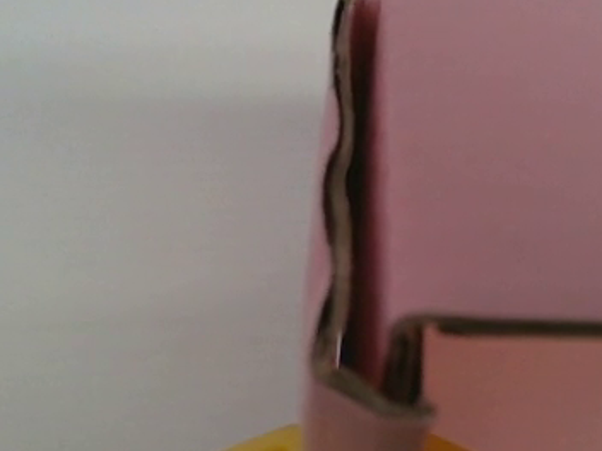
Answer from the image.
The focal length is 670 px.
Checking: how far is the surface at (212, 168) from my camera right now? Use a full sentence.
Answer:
The z-distance from the camera to the surface at (212, 168) is 21.5 cm.
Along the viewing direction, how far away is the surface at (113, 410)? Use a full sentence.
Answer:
The surface at (113, 410) appears at a camera distance of 17.9 cm.
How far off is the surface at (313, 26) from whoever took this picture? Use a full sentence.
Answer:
The camera is separated from the surface at (313, 26) by 24.4 cm.
